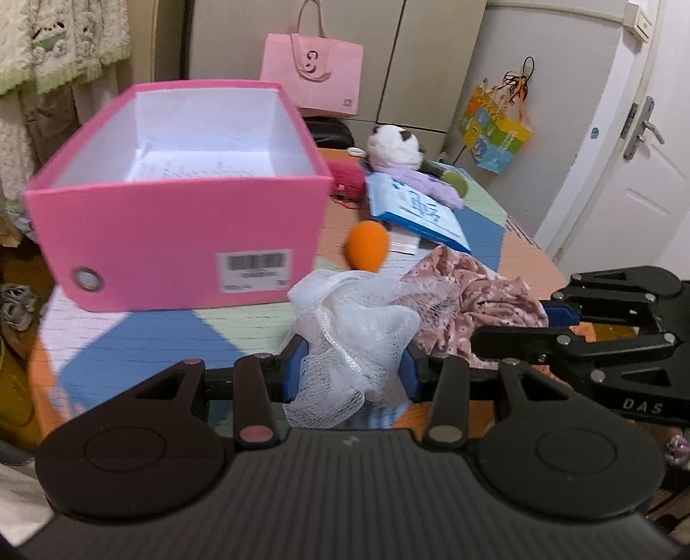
Would the point at 423,186 be more than 57 centimetres from the camera in this shot?
no

Does the open pink box at 181,224 appear deeper in the image than the point at 430,110?
no

What's the camera depth reading for the patchwork tabletop at 142,336, in centimetres?
19.6

How much distance separates the camera from the orange sponge at 368,246, in centimetres?
28.3

Range to the point at 317,300, in centimetres?
14.1

How far are the orange sponge at 368,246 and the point at 397,367 from each other, in centimetres?
16.1

Give the depth of the point at 338,306 relative to the camera. I need it in centimetres.
14.0

Any idea how far the open pink box at 181,224 is from the patchwork tabletop at 142,336, in centimetres?
9.3

